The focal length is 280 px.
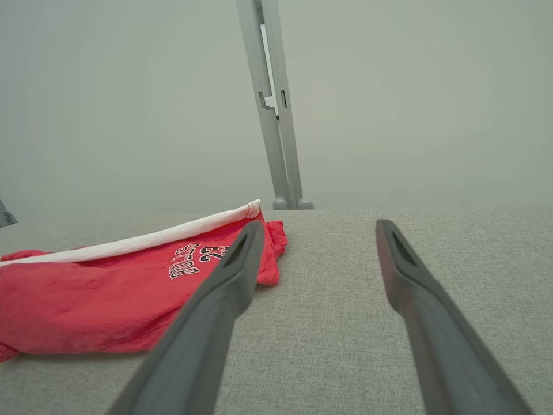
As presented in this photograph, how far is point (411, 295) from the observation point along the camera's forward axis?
0.073m

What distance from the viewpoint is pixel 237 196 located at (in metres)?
0.776

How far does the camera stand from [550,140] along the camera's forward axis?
1.602 ft

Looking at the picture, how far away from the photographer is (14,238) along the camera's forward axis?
49.1 cm

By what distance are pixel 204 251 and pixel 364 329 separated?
0.578 feet

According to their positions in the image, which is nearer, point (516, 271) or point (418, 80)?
point (516, 271)

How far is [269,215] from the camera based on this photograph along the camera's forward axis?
416mm

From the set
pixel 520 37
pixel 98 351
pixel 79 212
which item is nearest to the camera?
pixel 98 351

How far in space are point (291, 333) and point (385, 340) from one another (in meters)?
0.071

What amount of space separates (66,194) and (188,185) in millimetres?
431

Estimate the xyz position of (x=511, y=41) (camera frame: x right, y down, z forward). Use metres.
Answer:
(0.410, -0.292, 0.441)

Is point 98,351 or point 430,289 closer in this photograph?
point 430,289

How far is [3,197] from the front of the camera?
1.024m

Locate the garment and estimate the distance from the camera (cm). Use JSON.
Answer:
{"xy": [102, 300], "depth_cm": 24.3}

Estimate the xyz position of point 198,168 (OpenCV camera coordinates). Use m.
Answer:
(-0.199, -0.102, 0.766)

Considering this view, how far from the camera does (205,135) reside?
0.714 metres

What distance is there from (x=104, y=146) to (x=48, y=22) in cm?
29.6

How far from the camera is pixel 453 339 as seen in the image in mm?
58
